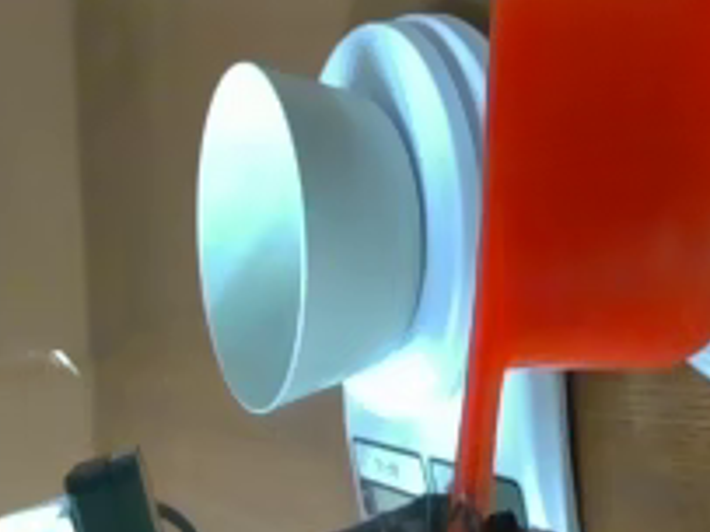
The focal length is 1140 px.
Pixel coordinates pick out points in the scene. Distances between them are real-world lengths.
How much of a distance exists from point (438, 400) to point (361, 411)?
83mm

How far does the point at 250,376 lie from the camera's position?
1.380 ft

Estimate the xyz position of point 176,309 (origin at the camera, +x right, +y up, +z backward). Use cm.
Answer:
(-12.6, -3.0, -85.7)

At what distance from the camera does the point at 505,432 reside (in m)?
0.37

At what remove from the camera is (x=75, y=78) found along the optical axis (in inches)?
47.16

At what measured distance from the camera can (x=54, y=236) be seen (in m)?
1.18

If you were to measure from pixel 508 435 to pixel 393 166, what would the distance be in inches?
3.70

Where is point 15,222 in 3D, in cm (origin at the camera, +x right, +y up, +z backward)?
(-32.9, 4.6, -116.9)

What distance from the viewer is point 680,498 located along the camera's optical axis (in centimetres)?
32.3

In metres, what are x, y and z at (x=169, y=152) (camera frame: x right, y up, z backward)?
(-0.132, 0.084, -0.848)

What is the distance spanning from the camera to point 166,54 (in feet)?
2.78

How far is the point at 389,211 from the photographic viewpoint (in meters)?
0.36

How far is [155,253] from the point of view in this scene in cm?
90.8

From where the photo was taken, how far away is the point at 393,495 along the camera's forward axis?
46.0 centimetres
